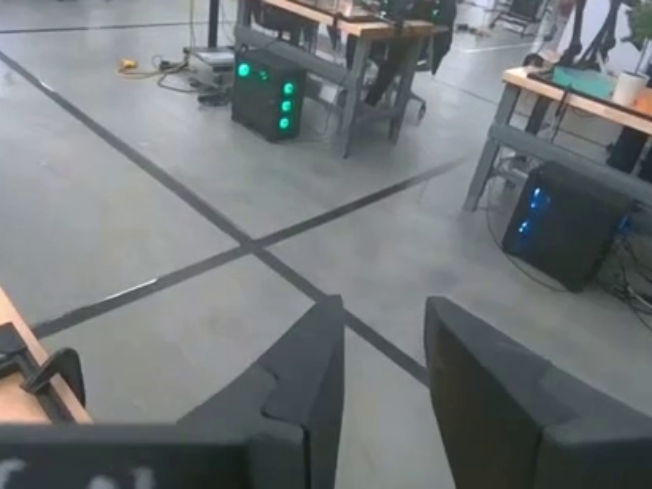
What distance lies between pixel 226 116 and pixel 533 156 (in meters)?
2.26

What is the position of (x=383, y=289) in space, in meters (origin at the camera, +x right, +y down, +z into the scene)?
(0.273, 0.216, 2.478)

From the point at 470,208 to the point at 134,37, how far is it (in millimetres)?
4006

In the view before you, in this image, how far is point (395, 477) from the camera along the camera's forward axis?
65.34 inches

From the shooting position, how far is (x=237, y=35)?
3783mm

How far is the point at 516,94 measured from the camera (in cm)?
283.2

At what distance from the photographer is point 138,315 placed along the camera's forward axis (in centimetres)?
207.4

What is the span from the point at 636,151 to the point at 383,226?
1353mm

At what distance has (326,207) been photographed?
305.4 centimetres

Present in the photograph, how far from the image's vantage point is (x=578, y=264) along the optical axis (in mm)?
2694

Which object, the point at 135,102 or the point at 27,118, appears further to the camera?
the point at 135,102

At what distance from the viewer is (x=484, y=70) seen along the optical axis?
557.3 centimetres

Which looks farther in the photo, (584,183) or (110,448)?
(584,183)

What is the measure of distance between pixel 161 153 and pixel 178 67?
5.736 feet

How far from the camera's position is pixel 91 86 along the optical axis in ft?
13.18

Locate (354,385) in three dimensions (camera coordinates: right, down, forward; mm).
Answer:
(107, 530, 1951)

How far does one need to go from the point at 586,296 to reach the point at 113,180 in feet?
8.74

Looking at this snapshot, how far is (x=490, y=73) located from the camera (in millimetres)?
5549

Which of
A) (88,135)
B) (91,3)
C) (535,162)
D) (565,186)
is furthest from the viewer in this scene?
(91,3)

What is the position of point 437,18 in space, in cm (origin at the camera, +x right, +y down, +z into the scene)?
(78.4, -159.8, 362.8)

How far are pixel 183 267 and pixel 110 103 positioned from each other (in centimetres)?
204.0

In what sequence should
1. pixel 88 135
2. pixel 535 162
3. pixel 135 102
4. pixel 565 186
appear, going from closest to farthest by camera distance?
pixel 565 186, pixel 535 162, pixel 88 135, pixel 135 102

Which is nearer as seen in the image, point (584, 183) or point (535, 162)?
point (584, 183)
